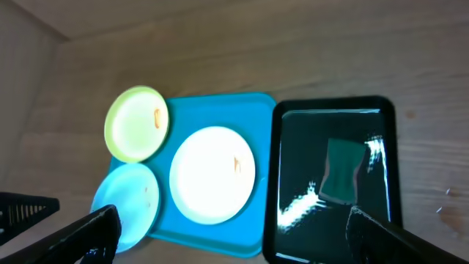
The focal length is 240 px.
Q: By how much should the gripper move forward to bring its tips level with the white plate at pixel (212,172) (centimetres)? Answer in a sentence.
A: Only counting the approach direction, the white plate at pixel (212,172) is forward of the fingertip plane by 32.8 cm.
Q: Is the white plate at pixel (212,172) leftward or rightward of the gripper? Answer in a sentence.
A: The white plate at pixel (212,172) lies to the gripper's left.
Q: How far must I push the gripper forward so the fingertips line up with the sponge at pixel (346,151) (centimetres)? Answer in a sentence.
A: To be level with the sponge at pixel (346,151), the gripper must still advance 27.4 cm.
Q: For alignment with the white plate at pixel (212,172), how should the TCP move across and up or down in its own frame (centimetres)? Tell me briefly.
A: It's 4.1 cm to the left and 20.3 cm down.
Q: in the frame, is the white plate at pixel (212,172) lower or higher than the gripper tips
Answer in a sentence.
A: In the frame, the white plate at pixel (212,172) appears higher than the gripper tips.
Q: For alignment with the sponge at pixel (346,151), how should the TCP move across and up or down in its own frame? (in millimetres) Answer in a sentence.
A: The gripper should go 187 mm to the right and 123 mm down.
